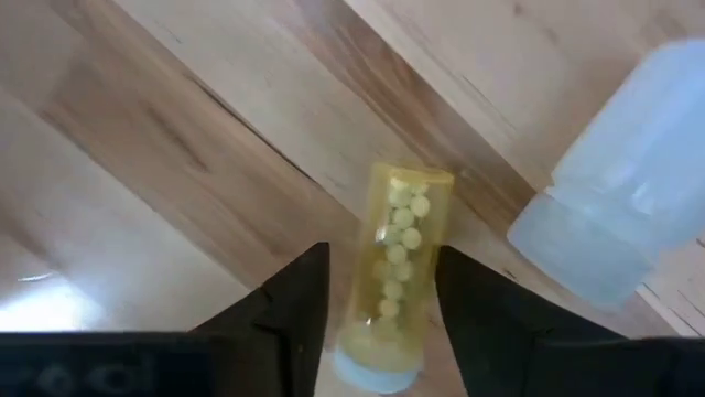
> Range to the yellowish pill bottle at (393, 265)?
10.6 centimeters
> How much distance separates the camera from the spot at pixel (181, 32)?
11.1 centimeters
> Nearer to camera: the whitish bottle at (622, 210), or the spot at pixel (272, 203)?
the whitish bottle at (622, 210)
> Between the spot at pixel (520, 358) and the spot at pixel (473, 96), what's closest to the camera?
the spot at pixel (520, 358)
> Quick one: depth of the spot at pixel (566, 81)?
11.0 centimeters
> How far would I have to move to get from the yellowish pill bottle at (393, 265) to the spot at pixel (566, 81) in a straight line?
7.8 centimeters
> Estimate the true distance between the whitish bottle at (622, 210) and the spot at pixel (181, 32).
13.7 centimeters
